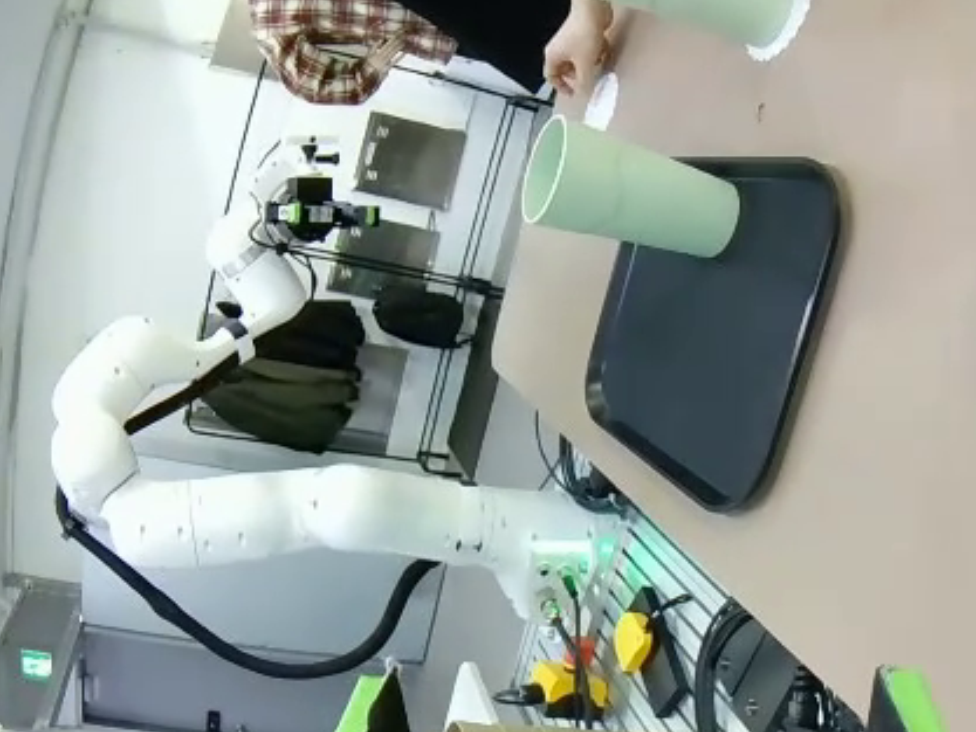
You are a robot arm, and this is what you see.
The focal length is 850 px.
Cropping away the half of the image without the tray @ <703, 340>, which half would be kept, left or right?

right

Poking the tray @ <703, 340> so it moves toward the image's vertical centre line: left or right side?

right

